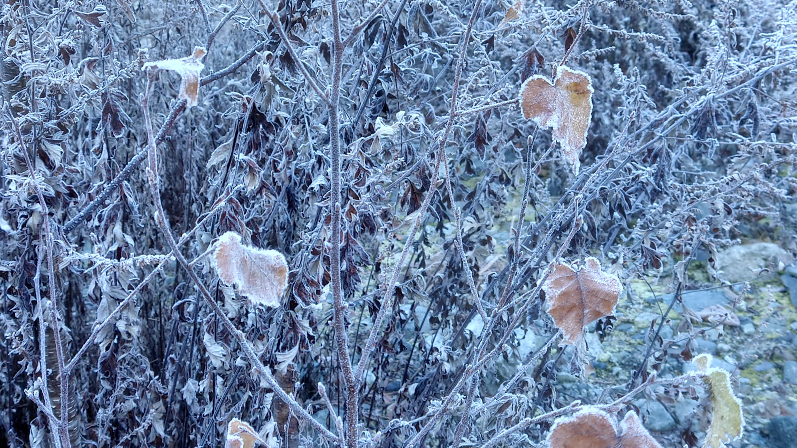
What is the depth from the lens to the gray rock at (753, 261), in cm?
259.8
